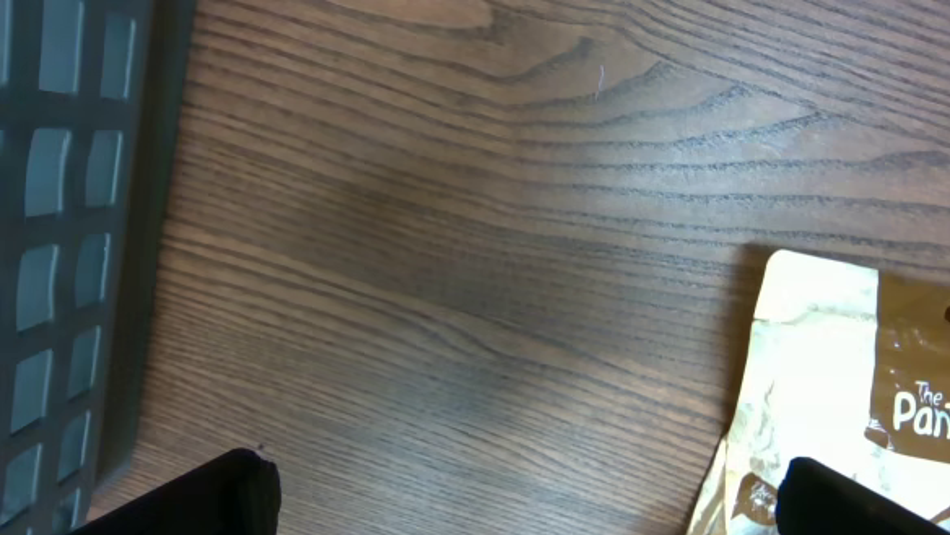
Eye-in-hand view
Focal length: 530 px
Please report the left/right offset of the packet from the gripper. Measure in inches. Roughly is fine. Digits only. Count right as positive. Answer: 5
Can you tell how far the packet is from the camera (inches)? Roughly is fine. Digits only. Answer: 8
